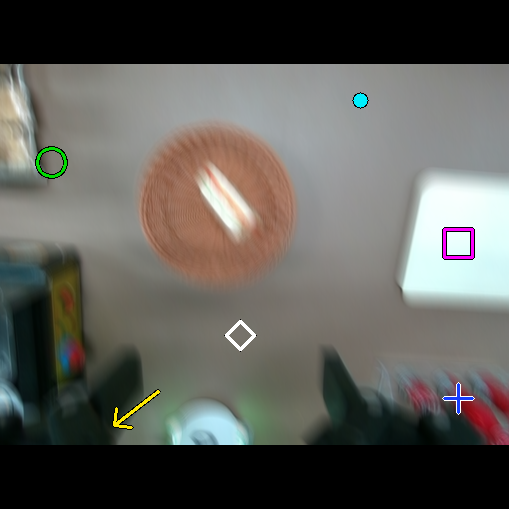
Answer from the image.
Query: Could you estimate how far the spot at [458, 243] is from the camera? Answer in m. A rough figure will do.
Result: 0.67 m.
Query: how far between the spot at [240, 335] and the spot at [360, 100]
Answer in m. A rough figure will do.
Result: 0.55 m.
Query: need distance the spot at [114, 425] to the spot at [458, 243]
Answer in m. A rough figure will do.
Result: 0.74 m.
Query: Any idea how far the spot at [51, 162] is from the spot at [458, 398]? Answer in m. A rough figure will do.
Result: 1.00 m.
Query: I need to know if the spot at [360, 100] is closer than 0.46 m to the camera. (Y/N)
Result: N.
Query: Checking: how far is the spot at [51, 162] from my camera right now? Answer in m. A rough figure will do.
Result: 0.60 m.
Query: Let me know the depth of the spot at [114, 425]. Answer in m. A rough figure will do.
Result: 0.12 m.
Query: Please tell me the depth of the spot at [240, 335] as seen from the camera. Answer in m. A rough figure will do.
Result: 0.71 m.
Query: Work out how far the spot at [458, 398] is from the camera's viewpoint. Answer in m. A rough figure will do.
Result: 0.70 m.
